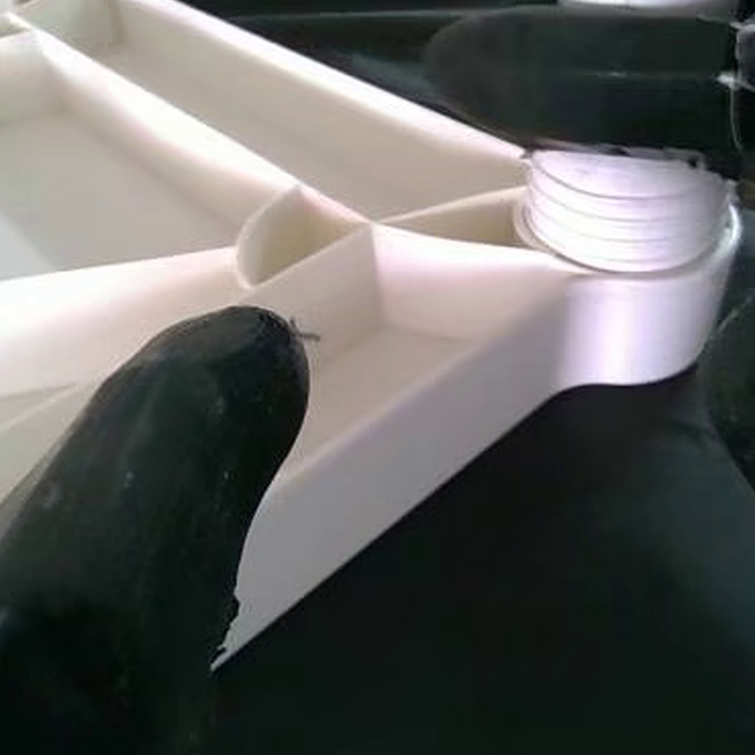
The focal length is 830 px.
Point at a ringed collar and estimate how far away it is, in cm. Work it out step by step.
Position in the image: (629, 203)
Edge pixels: (520, 206), (723, 221)
Apparent size = √((723 - 520)² + (221 - 206)²) = 204 px
Actual size ≈ 4.8 cm
Distance = focal length · actual size / apparent size = 830 · 4.8 / 204 = 19.5 cm
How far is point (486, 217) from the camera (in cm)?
21.2
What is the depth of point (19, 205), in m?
0.275
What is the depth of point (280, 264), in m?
0.203
